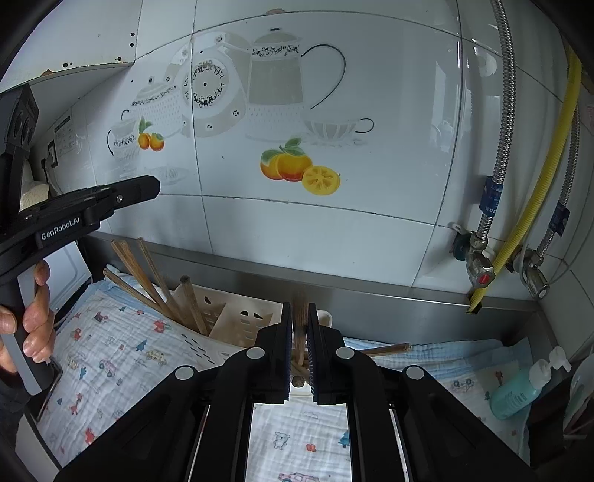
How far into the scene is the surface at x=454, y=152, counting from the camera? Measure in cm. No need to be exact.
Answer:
20
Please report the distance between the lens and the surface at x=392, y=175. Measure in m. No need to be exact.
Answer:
0.24
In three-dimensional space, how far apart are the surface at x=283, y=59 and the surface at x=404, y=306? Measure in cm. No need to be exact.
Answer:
36
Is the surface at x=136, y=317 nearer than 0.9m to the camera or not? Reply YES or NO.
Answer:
YES
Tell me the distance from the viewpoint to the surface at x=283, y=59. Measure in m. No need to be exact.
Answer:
0.19
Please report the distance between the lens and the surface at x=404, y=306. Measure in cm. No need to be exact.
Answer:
31
